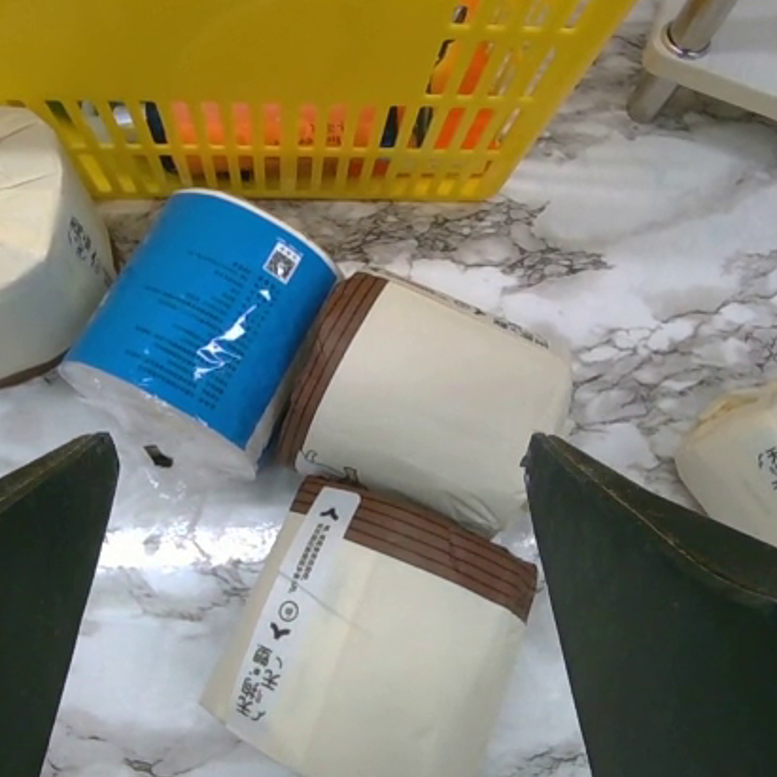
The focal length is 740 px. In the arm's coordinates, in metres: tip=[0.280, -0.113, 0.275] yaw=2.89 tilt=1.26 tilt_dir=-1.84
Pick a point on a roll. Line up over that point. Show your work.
Roll: at (422, 392)
Spot straight below the gripper: (305, 557)
Error right in the image ≈ 0.047 m
Error up in the image ≈ 0.067 m
Image right, in the arm's axes = (cos(yaw), sin(yaw)) = (cos(2.89), sin(2.89)) = (-0.969, 0.249)
Image up, in the arm's axes = (-sin(yaw), cos(yaw)) = (-0.249, -0.969)
Move = error right * image right + error up * image up = 0.047 * (-0.969, 0.249) + 0.067 * (-0.249, -0.969) = (-0.062, -0.053) m
Goal = tip + move = (0.280, -0.113) + (-0.062, -0.053) = (0.218, -0.166) m
Length of the move = sqrt((-0.062)^2 + (-0.053)^2) = 0.082 m
Lined up before moving (within 0.02 m)? 0.082 >= 0.02, so no
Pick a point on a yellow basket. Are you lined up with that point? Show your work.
Yellow basket: at (367, 50)
Spot straight below the gripper: (305, 557)
Error right in the image ≈ 0.021 m
Error up in the image ≈ 0.206 m
Image right, in the arm's axes = (cos(yaw), sin(yaw)) = (cos(2.89), sin(2.89)) = (-0.969, 0.249)
Image up, in the arm's axes = (-sin(yaw), cos(yaw)) = (-0.249, -0.969)
Move = error right * image right + error up * image up = 0.021 * (-0.969, 0.249) + 0.206 * (-0.249, -0.969) = (-0.072, -0.194) m
Goal = tip + move = (0.280, -0.113) + (-0.072, -0.194) = (0.208, -0.307) m
Length of the move = sqrt((-0.072)^2 + (-0.194)^2) = 0.207 m
Lined up (within 0.02 m)? 0.207 >= 0.02, so no
